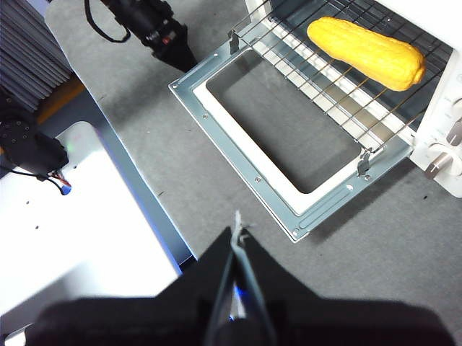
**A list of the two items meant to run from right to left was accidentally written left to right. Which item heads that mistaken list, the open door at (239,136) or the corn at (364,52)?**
the open door

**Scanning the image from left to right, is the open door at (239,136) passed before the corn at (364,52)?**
yes

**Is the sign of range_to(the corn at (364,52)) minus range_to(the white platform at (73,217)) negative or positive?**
negative

